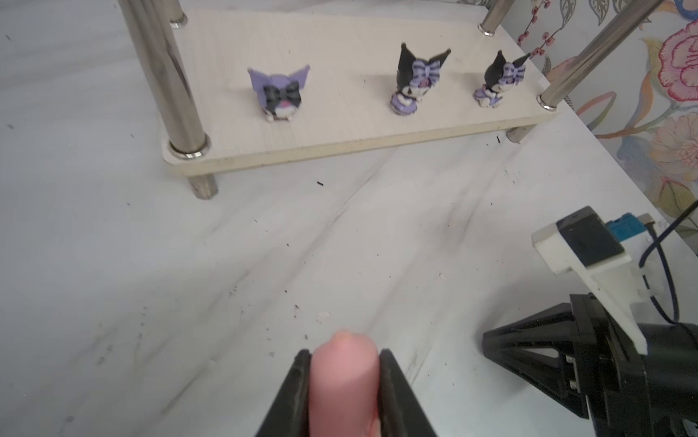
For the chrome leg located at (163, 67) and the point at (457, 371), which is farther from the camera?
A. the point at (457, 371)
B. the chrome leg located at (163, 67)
A. the point at (457, 371)
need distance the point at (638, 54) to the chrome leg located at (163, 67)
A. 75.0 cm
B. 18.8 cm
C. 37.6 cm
A. 75.0 cm
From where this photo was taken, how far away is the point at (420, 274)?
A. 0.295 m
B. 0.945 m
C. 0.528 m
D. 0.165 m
A. 0.295 m
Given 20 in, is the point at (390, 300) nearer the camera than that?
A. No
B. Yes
B. Yes
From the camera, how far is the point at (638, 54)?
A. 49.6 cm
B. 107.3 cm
A. 49.6 cm
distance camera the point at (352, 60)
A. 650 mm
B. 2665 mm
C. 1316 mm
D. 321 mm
D. 321 mm
